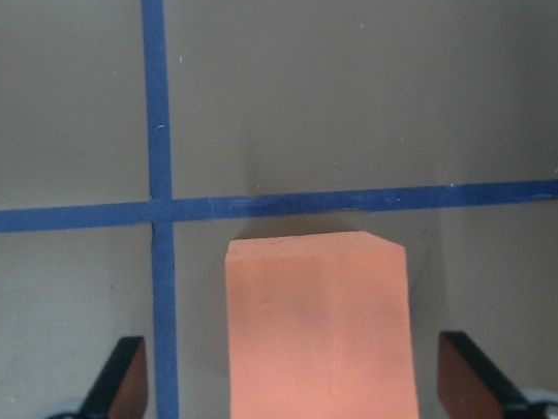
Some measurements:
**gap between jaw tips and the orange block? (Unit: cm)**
1.3 centimeters

